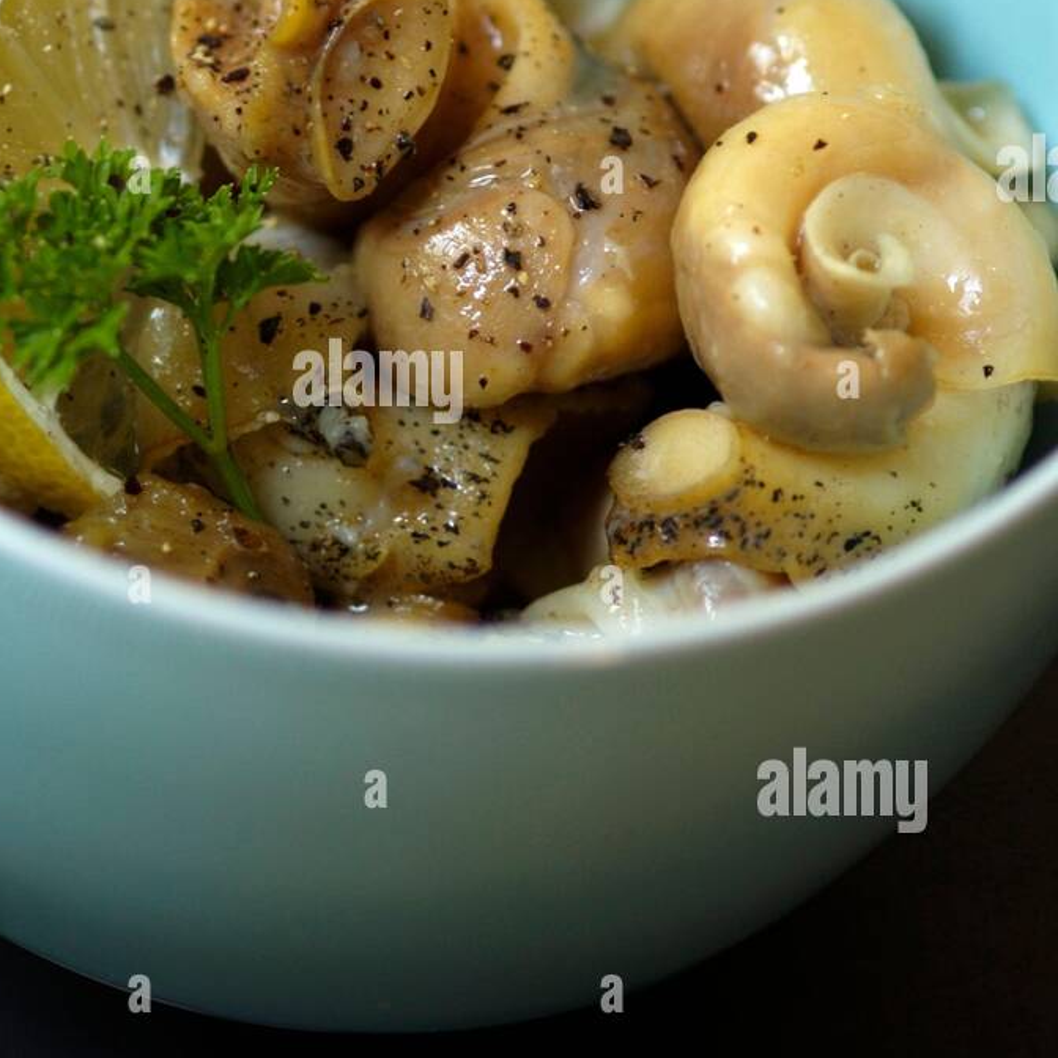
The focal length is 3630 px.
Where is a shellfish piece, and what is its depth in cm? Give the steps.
Position in the image: (805, 487)
Edge pixels: (608, 517), (1024, 451)
Size in pixels = sqrt((1024 - 608)^2 + (517 - 451)^2) = 421 px
Actual size ≈ 3.8 cm
Depth = focal length * actual size / size in pixels = 3630 * 3.8 / 421 = 32.8 cm
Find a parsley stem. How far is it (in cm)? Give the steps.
Position in the image: (221, 419)
Edge pixels: (203, 321), (252, 521)
Size in pixels = sqrt((252 - 203)^2 + (521 - 321)^2) = 206 px
Actual size ≈ 1.8 cm
Depth = focal length * actual size / size in pixels = 3630 * 1.8 / 206 = 31.7 cm
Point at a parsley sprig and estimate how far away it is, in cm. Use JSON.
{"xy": [92, 271], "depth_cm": 31.2}
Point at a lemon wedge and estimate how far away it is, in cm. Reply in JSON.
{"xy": [11, 112], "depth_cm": 33.9}
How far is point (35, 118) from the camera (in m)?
0.342
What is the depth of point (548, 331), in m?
0.330
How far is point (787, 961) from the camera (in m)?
0.340
